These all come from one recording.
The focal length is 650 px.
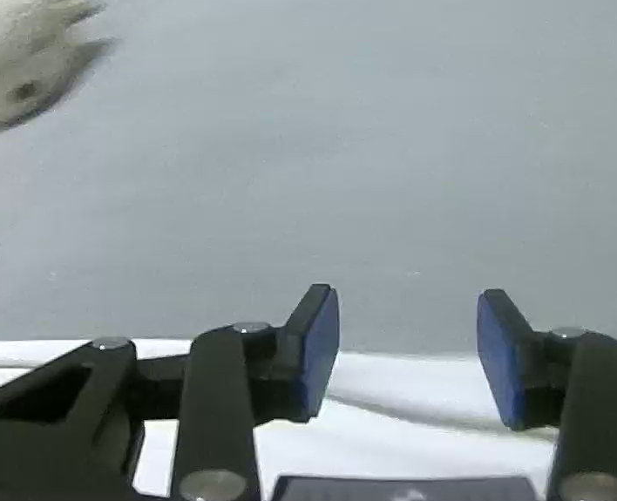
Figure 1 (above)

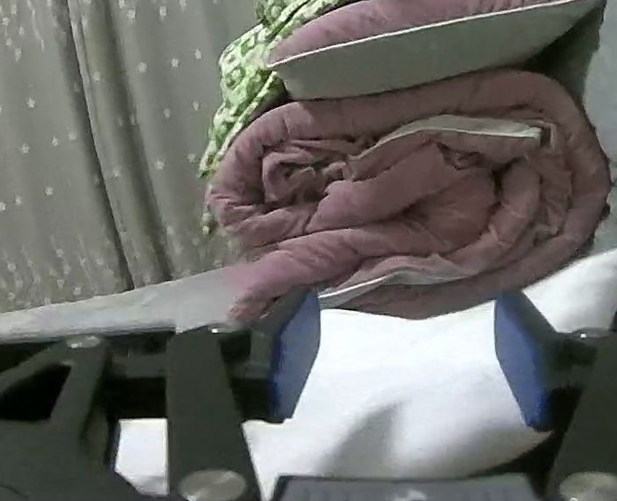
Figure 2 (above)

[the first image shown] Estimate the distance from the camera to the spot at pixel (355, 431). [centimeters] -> 23.2 cm
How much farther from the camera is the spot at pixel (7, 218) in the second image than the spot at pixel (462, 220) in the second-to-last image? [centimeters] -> 214.2 cm
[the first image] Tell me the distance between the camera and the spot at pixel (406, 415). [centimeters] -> 23.0 cm
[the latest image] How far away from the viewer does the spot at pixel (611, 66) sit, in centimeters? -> 67.9 cm
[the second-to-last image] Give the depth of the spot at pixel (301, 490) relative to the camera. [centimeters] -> 6.2 cm
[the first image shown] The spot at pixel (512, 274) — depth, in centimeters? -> 26.2 cm
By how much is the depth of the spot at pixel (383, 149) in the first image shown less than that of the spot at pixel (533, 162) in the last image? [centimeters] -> 43.7 cm
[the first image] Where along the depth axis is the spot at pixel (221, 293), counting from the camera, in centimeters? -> 30.7 cm
